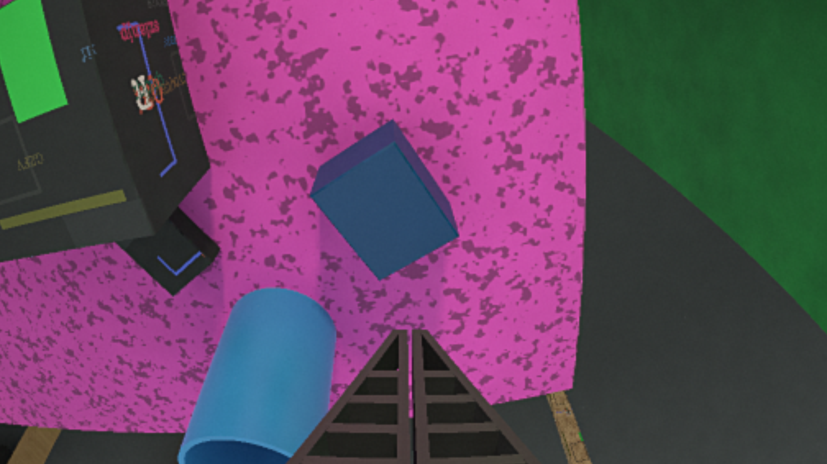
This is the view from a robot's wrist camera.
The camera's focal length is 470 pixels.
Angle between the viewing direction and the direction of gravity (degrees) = 30
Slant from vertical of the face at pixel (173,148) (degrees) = 0
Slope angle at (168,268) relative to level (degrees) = 0
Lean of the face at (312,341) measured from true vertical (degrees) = 0
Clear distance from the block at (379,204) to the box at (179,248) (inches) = 3
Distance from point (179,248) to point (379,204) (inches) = 5
